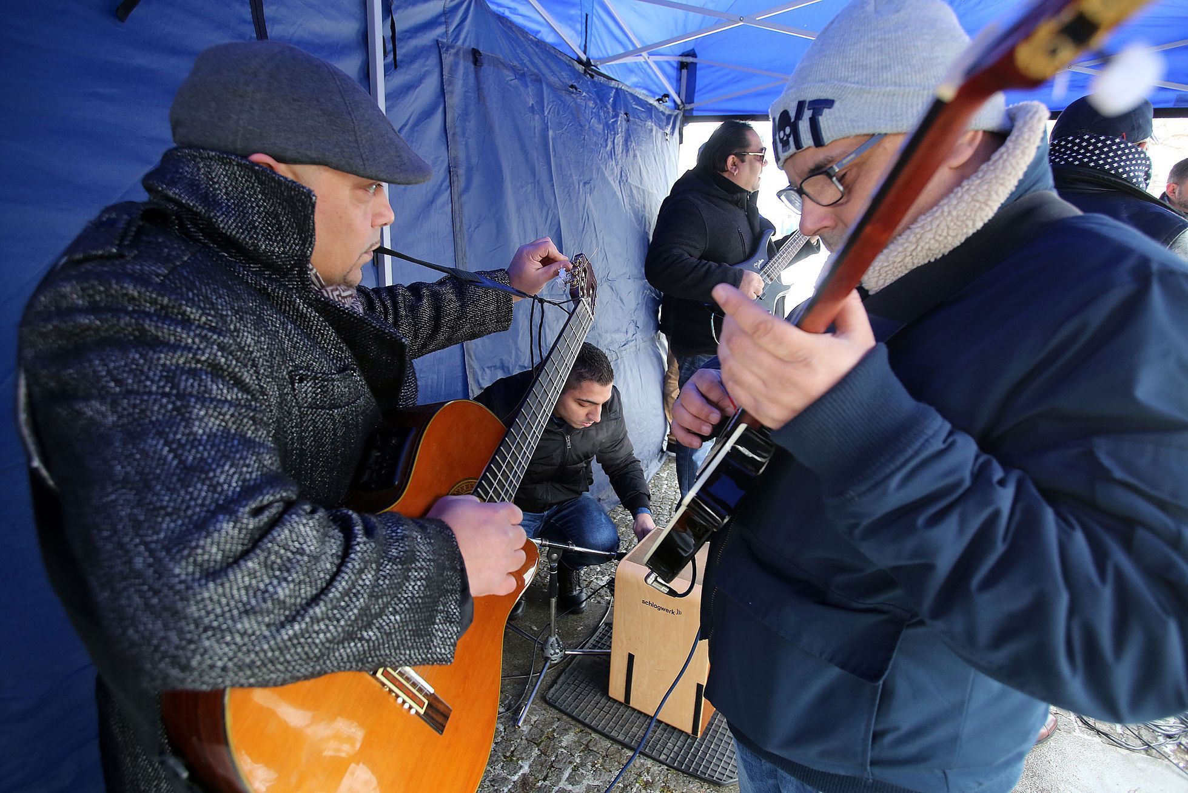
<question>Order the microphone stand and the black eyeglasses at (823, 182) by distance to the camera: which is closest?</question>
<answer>the black eyeglasses</answer>
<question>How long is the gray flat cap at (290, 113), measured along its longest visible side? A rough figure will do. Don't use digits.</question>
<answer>twenty-six centimetres</answer>
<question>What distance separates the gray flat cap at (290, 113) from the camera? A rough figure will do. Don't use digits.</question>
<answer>sixty-eight centimetres</answer>
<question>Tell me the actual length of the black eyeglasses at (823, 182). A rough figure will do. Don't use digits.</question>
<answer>twelve centimetres</answer>
